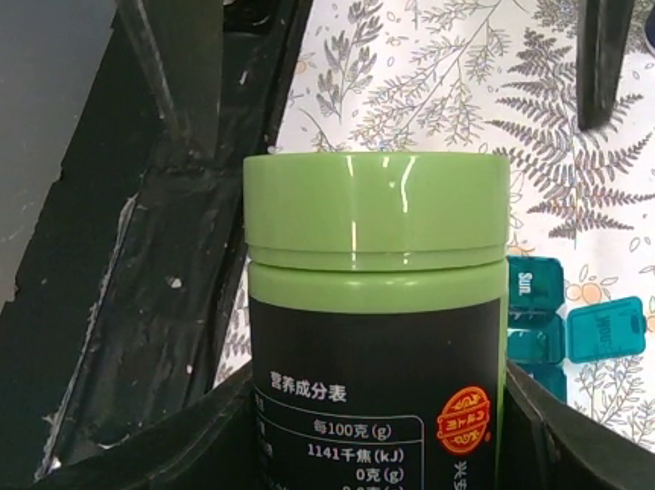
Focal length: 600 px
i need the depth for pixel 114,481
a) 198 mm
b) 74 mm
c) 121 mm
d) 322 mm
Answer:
b
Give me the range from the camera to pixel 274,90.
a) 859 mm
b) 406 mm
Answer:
b
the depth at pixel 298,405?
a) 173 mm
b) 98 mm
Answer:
b
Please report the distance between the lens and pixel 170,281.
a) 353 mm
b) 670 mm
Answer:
a
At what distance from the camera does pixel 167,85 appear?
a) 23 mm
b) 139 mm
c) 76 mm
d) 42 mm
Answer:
b
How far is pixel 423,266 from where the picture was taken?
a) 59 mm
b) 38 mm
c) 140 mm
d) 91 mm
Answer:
d
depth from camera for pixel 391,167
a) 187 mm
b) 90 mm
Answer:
b
